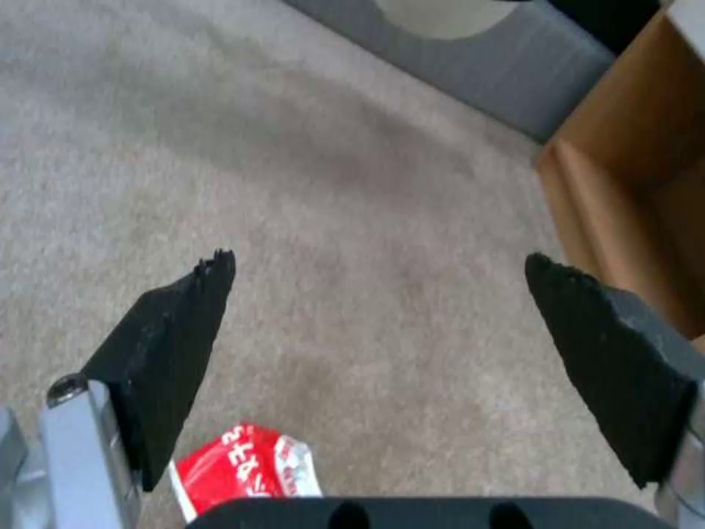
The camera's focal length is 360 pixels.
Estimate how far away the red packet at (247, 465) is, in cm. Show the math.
Actual size ≈ 10.5 cm
Opposite edges: (172, 481), (311, 453)
Size in the image = √((311 - 172)² + (481 - 453)²) = 142 px
Depth = focal length · actual size / size in the image = 360 · 10.5 / 142 = 26.6 cm
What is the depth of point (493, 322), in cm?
50.6
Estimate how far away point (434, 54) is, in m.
0.690
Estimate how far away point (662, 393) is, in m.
0.075
